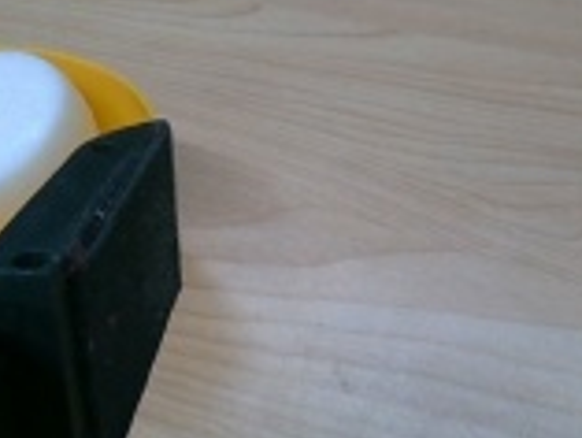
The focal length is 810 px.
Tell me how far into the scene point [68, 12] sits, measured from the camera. 14.7 inches
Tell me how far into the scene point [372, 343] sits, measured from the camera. 9.4 inches
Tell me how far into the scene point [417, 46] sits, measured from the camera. 12.4 inches
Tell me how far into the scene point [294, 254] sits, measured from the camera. 10.4 inches
